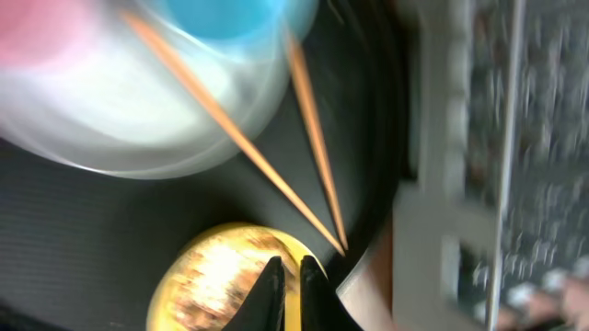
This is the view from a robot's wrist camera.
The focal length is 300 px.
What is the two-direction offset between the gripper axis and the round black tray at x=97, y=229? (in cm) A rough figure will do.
left 14 cm, down 6 cm
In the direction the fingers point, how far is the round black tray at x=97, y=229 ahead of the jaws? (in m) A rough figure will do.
0.09 m
